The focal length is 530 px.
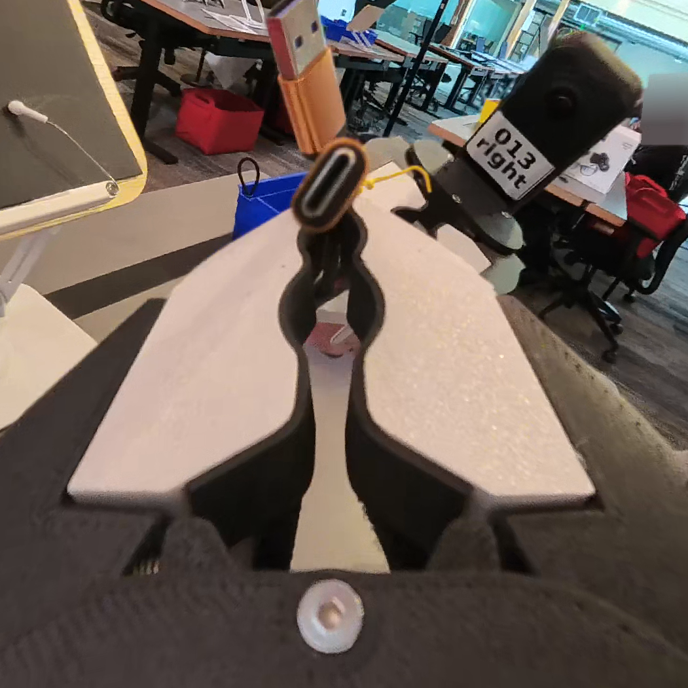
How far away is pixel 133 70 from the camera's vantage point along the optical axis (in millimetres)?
3006

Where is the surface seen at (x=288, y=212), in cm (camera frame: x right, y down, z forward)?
(-1.3, -3.1, 11.4)

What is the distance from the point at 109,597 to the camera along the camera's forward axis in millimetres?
55

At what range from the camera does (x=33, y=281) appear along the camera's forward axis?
559 mm

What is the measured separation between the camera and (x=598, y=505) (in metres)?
0.067

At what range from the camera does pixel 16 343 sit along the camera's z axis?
490mm

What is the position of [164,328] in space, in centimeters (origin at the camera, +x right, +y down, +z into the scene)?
(-3.0, -0.4, 8.7)

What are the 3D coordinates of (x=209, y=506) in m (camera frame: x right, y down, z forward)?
(-0.017, 0.019, 0.068)

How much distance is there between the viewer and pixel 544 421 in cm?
7.5

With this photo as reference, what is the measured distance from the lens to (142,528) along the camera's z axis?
64 millimetres

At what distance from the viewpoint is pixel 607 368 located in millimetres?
2623

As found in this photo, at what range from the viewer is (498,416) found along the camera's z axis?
0.076 m
